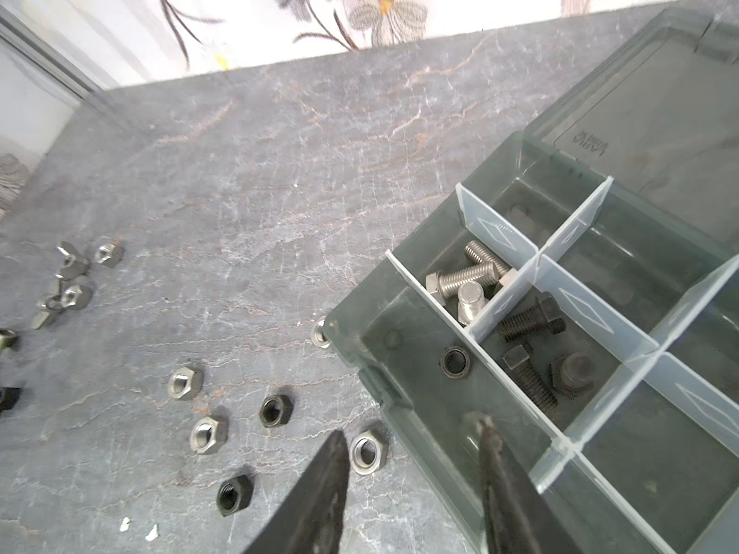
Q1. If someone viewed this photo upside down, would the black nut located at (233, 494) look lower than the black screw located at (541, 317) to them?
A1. no

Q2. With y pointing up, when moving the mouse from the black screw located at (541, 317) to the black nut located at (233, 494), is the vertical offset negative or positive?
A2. negative

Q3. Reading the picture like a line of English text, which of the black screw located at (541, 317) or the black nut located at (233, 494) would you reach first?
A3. the black nut

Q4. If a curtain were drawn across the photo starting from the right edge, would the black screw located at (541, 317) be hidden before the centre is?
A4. yes

